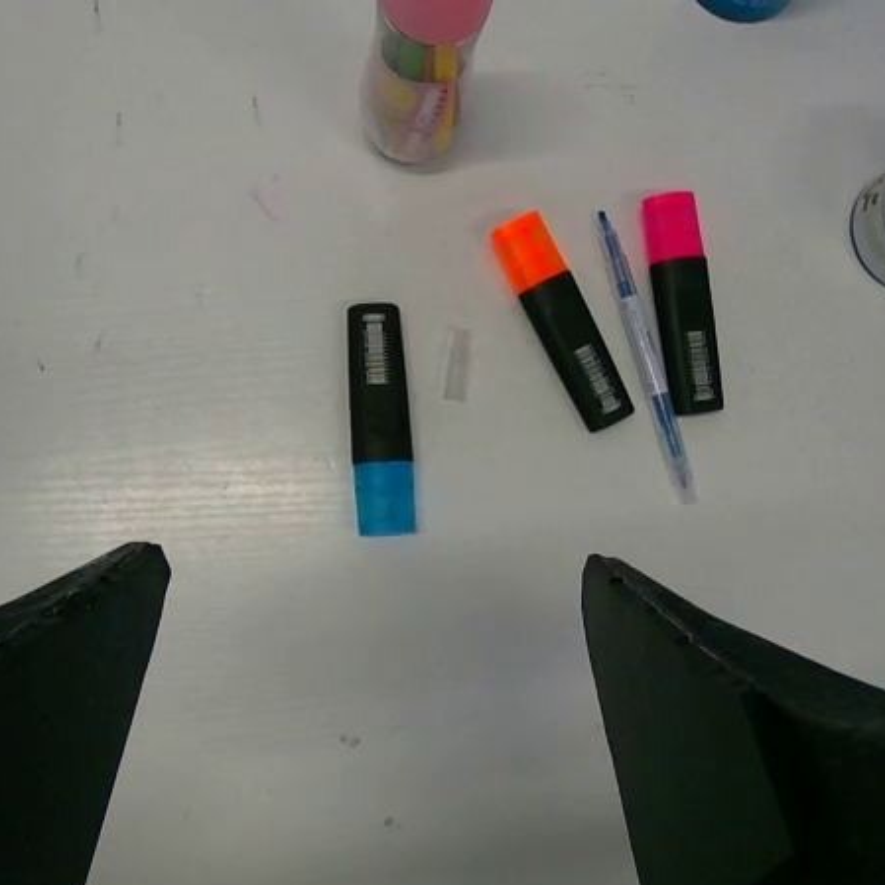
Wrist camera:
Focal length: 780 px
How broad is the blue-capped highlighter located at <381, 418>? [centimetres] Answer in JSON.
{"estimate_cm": 3}

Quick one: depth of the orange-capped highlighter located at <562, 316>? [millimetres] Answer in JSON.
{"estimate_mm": 352}

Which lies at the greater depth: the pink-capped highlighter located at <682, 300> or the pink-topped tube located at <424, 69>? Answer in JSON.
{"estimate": "pink-capped highlighter"}

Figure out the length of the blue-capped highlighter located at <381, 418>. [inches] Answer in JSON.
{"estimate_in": 4}

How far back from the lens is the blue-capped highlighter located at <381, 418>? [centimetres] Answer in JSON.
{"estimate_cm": 34}

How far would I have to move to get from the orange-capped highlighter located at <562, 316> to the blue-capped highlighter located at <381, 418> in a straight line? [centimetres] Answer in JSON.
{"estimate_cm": 10}

